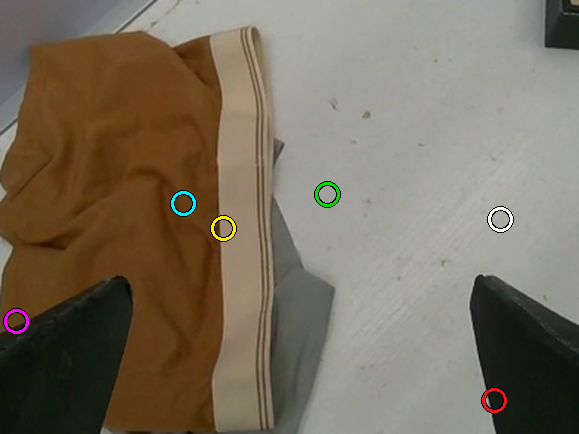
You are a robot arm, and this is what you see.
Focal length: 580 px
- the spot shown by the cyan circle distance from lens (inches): 16
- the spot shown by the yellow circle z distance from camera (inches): 16
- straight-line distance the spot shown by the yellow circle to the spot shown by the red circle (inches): 12
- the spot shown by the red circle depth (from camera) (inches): 5
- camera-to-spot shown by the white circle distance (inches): 16
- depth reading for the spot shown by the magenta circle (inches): 16
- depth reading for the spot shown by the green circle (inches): 17
